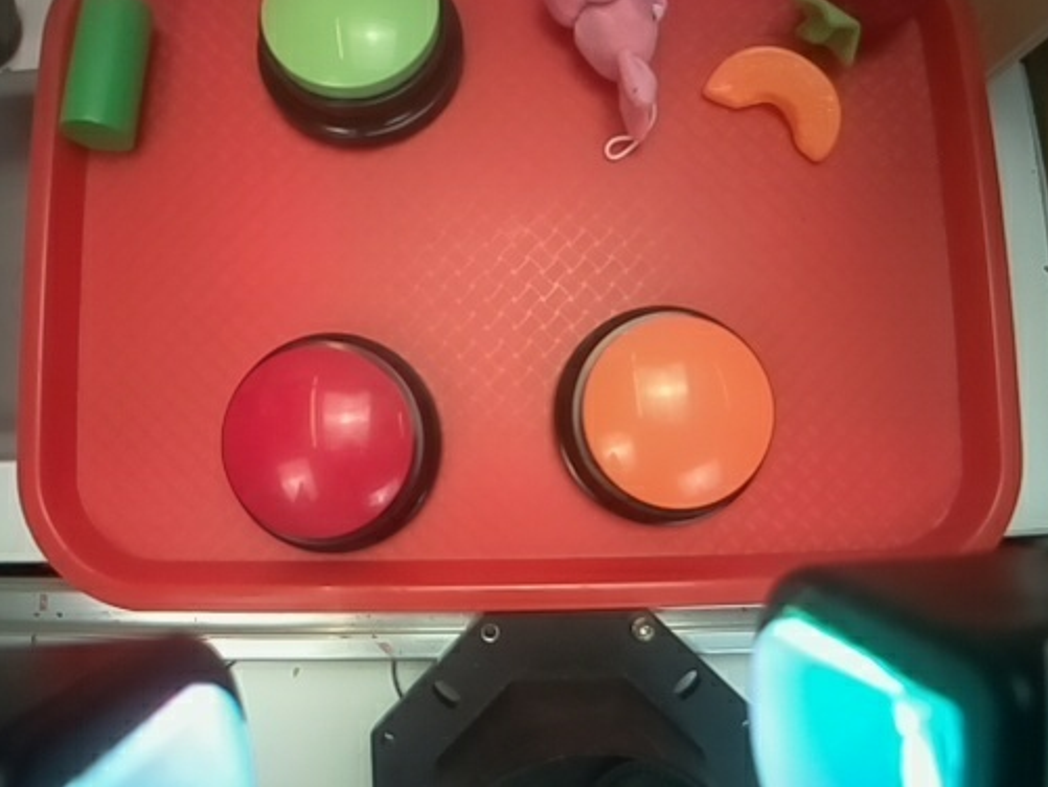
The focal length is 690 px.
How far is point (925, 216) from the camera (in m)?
0.29
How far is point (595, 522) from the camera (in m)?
0.28
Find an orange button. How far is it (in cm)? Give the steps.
Position in the image: (672, 411)
Edges: (675, 312), (675, 509)
Span in pixels = 509 - 312 = 197 px
Real span ≈ 7.1 cm
Distance from the camera = focal length * real span / span in pixels = 690 * 7.1 / 197 = 24.9 cm
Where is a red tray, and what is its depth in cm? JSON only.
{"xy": [503, 233], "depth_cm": 28.6}
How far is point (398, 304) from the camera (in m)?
0.28
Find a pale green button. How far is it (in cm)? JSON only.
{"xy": [354, 13], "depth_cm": 25.7}
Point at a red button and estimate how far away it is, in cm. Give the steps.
Position in the image: (323, 434)
Edges: (248, 512), (392, 369)
Span in pixels = sqrt((392 - 248)^2 + (512 - 369)^2) = 203 px
Real span ≈ 7.3 cm
Distance from the camera = focal length * real span / span in pixels = 690 * 7.3 / 203 = 24.8 cm
